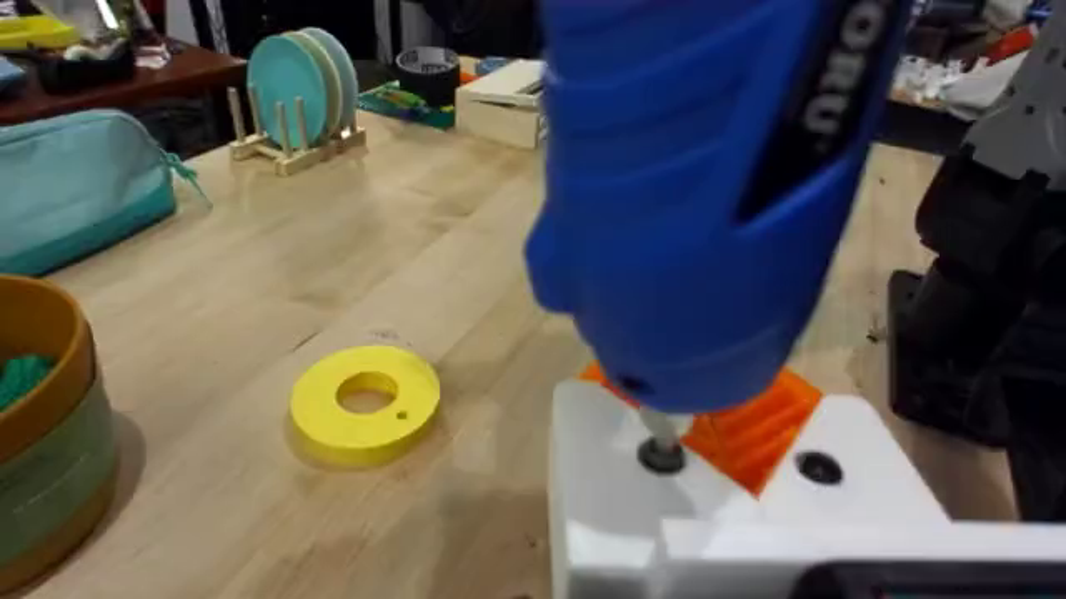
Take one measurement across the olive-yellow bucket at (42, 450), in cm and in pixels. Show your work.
Actual span ≈ 13.0 cm
Opposite edges: (59, 290), (59, 564)
Span in the image = 564 − 290 = 274 px
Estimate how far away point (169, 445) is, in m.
0.350
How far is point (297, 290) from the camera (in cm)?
47.9
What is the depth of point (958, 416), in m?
0.392
